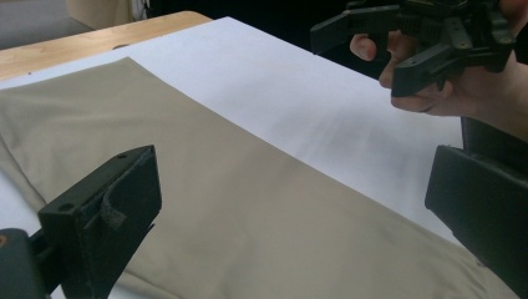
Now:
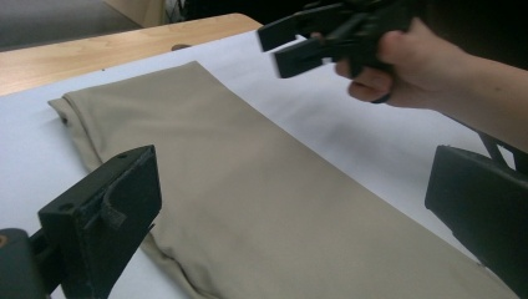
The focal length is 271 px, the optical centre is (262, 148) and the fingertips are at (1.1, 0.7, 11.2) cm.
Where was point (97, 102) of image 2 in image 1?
[13, 102]
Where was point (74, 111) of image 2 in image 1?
out of view
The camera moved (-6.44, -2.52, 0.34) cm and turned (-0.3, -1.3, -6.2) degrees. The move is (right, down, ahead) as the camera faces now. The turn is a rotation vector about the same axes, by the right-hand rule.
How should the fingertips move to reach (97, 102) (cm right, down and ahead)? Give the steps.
In image 1: (13, 102)
Lens distortion: small
Corrected for the turn = (13, 102) rotated by (0.3, 1.3, 6.2) degrees = (30, 76)
Disparity in x = 30 - 97 = -67 px
Pixels from centre = 30 - 262 = -232 px
Depth = (focal length * move right - pixels from centre * move ahead) / disparity = (271 * (-6.44) - (-232) * 0.34) / (-67) = (-1745.24 - (-78.88)) / (-67) = -1666.36 / (-67) = 24.9 cm
Right of the camera ~ -15.3 cm
Down from the camera ~ -4.3 cm
Offset = (right, down, depth) - fingertips = (-15.3, -4.3, 24.9) - (1.1, 0.7, 11.2) = (-16.4, -5.0, 13.7) cm
Is that point where the fingertips would close? no
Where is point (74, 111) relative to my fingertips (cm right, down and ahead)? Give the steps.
In image 1: out of view, so can't triangulate
Estimated depth ~ 23.0 cm
Right of the camera ~ -16.1 cm
Down from the camera ~ -3.2 cm
Offset = (right, down, depth) - fingertips = (-16.1, -3.2, 23.0) - (1.1, 0.7, 11.2) = (-17.2, -3.9, 11.8) cm
Is that point where the fingertips would close? no
